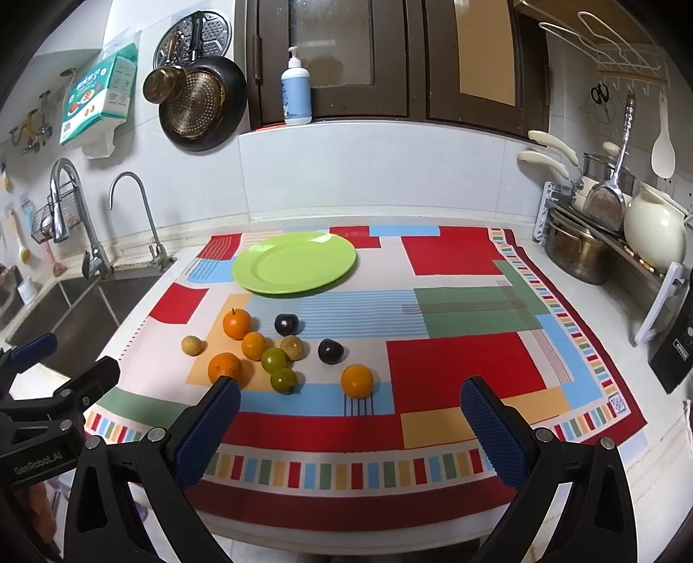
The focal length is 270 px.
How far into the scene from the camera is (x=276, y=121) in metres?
0.495

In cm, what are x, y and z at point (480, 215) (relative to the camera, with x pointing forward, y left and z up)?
(55.6, -30.6, 19.5)

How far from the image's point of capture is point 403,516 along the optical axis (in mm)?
156

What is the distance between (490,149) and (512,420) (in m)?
0.596

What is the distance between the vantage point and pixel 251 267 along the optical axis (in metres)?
0.451

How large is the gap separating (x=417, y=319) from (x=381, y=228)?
0.280 m

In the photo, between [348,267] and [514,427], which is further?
[348,267]

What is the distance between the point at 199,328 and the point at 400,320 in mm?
284

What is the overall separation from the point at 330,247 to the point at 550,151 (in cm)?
60.5

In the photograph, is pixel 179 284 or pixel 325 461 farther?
pixel 179 284

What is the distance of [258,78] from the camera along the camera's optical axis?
1.357ft

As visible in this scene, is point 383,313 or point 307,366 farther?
point 383,313

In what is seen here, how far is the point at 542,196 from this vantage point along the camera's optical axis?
516mm

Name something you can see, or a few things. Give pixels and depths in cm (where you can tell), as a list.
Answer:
- colourful patterned cloth (459,367): 27.8 cm
- empty green plate (294,261): 47.3 cm
- white kettle (653,230)

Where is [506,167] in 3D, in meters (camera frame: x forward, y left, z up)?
(0.484, -0.359, 0.301)

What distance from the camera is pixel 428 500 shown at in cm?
16.5

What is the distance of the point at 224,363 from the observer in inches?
9.74

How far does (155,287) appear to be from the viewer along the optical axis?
438 mm
